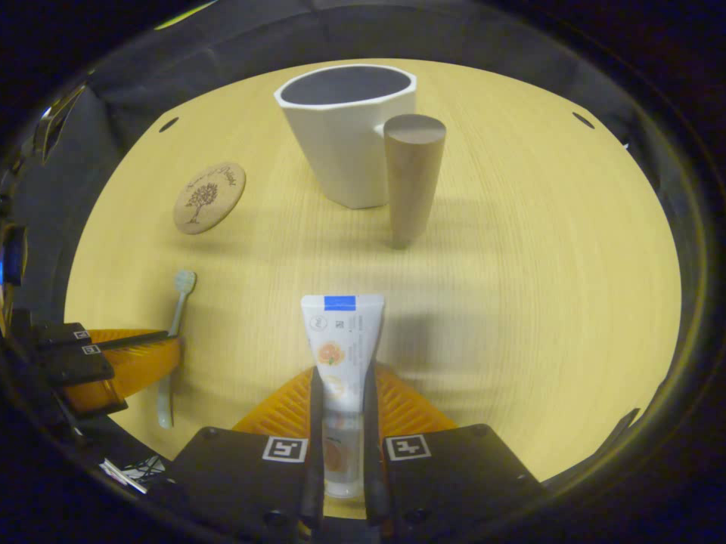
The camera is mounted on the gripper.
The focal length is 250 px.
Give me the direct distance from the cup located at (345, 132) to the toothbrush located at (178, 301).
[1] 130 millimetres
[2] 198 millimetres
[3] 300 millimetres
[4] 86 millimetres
2
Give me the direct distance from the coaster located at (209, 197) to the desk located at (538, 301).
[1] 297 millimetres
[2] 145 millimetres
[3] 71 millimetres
1
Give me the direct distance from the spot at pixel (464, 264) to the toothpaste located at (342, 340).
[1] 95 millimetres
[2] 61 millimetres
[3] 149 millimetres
1
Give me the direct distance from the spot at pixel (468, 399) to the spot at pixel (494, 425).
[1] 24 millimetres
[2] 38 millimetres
2
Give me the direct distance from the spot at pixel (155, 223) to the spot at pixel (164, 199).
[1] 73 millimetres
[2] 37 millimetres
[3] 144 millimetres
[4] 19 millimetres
2
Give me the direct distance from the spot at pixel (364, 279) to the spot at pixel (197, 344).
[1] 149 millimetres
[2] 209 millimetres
1
